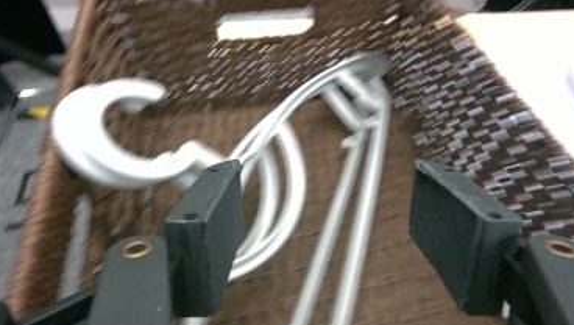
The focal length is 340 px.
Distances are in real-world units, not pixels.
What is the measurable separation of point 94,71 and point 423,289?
267 mm

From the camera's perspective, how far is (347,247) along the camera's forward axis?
0.837 feet

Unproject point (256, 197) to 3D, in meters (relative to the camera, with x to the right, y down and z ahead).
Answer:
(-0.024, 0.028, 0.275)

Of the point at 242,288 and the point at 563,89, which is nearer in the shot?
the point at 242,288

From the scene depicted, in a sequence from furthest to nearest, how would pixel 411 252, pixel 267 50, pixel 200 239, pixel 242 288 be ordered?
pixel 267 50 > pixel 411 252 > pixel 242 288 > pixel 200 239

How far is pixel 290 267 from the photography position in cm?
24.5

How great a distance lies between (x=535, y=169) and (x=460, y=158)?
0.214 feet

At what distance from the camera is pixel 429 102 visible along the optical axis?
0.281 metres

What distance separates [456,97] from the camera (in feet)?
0.811

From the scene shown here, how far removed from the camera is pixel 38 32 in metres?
1.023

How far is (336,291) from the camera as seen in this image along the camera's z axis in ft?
0.776

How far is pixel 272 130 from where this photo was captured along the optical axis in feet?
0.880

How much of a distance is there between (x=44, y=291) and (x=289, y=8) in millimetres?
253

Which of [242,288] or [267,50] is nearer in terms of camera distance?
[242,288]

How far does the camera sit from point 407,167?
0.994 ft

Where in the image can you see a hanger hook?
(86,139)

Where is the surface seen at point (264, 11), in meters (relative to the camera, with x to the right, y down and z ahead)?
(-0.019, -0.126, 0.282)

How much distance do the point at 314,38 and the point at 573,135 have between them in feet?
0.965
